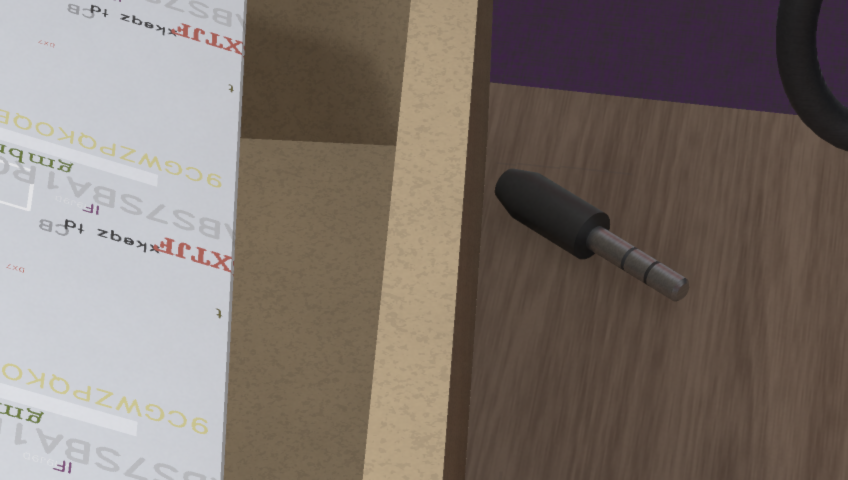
In this picture, how far from the camera is the plug at pixel 580,228? 857 millimeters
Could you estimate how far the spot at pixel 331,27 is from the camera? 876 millimeters
Are the camera and the spot at pixel 221,470 separated by more than 1300 millimeters? no
Checking: how far is the spot at pixel 677,92 from my camera right now? 2400 millimeters
What's the camera's distance to the spot at pixel 98,197? 647 millimeters
how far away is the spot at pixel 707,420 from the camera in this shot 818 millimeters
Is the spot at pixel 487,423 less than 400 millimeters from the camera? no
depth of the spot at pixel 486,201 884 millimeters
